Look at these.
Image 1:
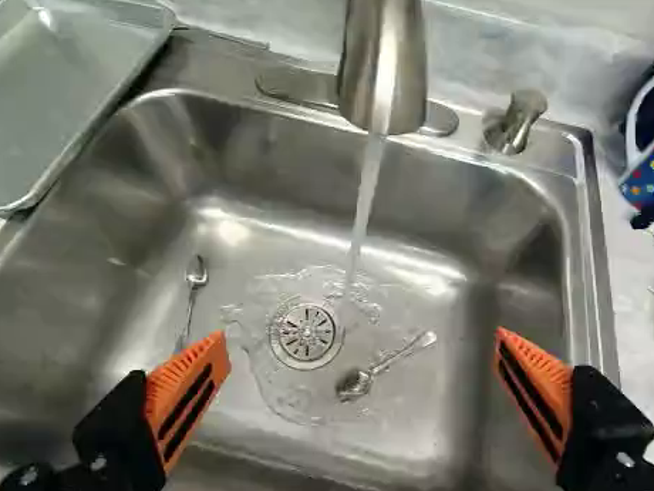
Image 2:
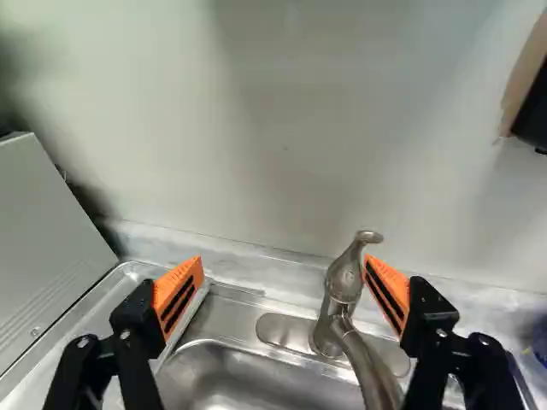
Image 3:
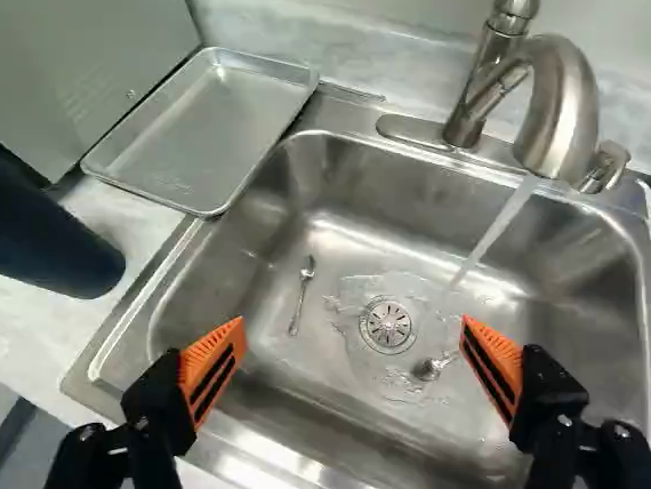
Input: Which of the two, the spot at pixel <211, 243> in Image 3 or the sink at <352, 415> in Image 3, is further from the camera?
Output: The sink at <352, 415> in Image 3.
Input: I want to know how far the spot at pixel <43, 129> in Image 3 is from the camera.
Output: 36.4 centimetres.
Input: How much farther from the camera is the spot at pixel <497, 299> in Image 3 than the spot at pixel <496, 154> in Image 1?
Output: 9.1 centimetres.
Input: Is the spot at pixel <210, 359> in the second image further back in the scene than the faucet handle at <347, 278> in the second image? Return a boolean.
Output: True
